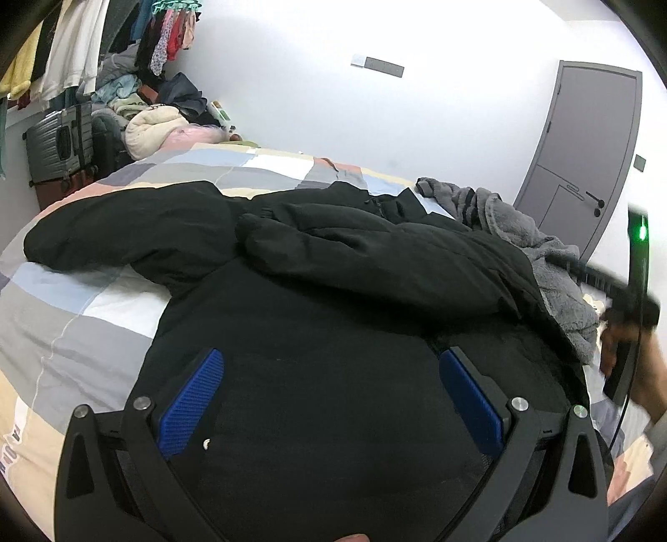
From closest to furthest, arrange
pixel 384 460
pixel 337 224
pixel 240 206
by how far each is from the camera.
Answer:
pixel 384 460 < pixel 337 224 < pixel 240 206

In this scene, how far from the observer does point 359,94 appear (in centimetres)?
134.2

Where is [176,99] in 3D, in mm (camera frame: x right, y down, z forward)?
(-970, -1102, 1108)

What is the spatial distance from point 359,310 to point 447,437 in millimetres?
154

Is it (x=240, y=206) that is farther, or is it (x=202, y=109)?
(x=202, y=109)

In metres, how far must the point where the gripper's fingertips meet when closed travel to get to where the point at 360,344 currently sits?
0.104

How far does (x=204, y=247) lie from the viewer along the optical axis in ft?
0.865

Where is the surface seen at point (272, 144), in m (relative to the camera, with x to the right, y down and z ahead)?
(-0.405, -0.902, 1.570)

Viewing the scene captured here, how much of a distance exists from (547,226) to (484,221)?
1332 mm

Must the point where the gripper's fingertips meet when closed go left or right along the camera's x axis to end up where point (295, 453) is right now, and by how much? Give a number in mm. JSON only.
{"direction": "left", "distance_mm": 23}

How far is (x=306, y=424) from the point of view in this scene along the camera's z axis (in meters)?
0.154

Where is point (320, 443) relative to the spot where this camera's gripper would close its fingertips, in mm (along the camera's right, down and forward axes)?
(-7, 77, 13)

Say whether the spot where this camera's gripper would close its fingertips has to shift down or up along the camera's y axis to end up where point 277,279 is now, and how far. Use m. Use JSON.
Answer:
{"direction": "up", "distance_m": 0.030}

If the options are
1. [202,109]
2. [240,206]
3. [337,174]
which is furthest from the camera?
[202,109]

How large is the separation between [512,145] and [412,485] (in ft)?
7.037

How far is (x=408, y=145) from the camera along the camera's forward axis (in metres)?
1.528

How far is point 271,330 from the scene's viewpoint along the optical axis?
0.722 ft

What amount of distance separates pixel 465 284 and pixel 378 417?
17.6 centimetres

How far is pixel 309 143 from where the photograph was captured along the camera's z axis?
61.55 inches

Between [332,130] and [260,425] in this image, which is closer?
[260,425]

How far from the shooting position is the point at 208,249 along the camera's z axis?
10.51 inches

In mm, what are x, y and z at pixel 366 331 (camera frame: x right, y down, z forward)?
(34, 54, 242)

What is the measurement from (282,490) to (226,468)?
1.48 inches

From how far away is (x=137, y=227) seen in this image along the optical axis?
23.6 centimetres

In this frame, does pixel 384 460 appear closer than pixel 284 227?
Yes

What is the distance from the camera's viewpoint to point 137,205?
0.841 feet

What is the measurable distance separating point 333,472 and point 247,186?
550mm
